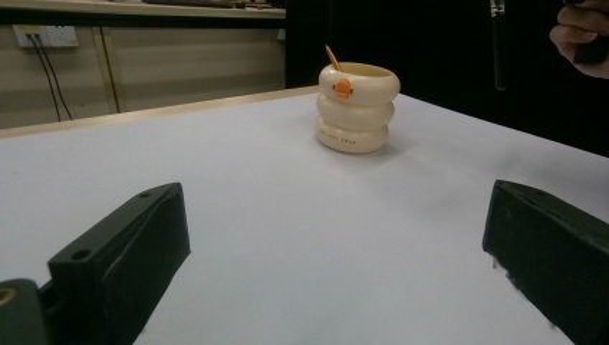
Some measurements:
width of the cup at pixel [358, 89]?
A. 1.2 inches B. 3.8 inches C. 1.8 inches D. 2.6 inches
B
